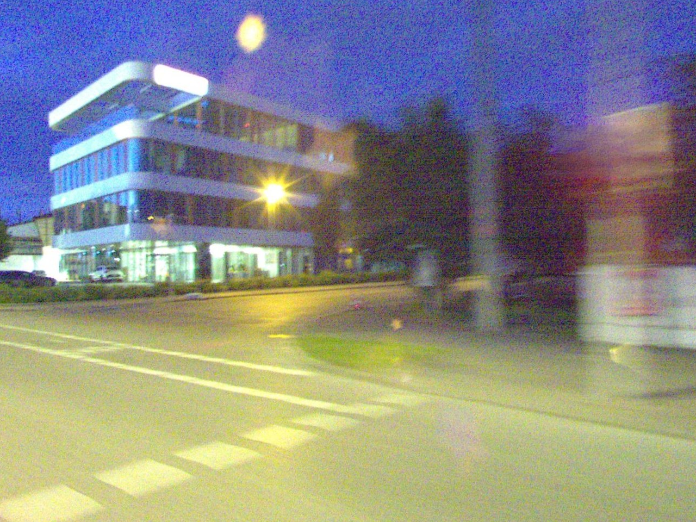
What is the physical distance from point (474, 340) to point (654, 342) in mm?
3690

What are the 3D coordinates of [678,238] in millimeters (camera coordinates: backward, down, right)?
(-12595, -496, 7488)

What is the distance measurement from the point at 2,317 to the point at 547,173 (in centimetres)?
2566

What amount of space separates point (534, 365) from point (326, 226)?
34.5m

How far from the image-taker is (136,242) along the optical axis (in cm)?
3710

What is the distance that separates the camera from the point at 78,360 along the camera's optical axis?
12.2 metres

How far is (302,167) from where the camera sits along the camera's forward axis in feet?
164

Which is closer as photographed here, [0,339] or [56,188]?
[0,339]

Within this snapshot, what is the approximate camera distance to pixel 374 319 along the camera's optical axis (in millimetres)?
19659

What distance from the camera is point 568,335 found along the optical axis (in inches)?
501

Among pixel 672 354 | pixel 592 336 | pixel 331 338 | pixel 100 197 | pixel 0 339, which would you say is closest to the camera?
pixel 672 354

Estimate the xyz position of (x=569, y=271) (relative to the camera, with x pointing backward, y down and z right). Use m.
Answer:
(-18.40, 0.34, 7.38)

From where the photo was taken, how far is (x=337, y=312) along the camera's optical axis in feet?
78.5

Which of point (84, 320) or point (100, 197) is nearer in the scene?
point (84, 320)

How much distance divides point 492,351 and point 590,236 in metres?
6.48

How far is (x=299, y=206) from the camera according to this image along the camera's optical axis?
49.4m

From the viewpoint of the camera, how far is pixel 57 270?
6643 cm

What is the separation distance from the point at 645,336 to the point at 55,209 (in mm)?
49242

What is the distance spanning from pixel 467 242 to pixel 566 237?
2.63m

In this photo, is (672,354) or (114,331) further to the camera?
(114,331)

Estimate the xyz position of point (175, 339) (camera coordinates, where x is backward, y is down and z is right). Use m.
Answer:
(-16.48, 2.34, -5.30)

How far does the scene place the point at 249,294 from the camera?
32.9 m

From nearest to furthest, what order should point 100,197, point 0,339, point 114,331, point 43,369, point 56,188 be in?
point 43,369 → point 0,339 → point 114,331 → point 100,197 → point 56,188
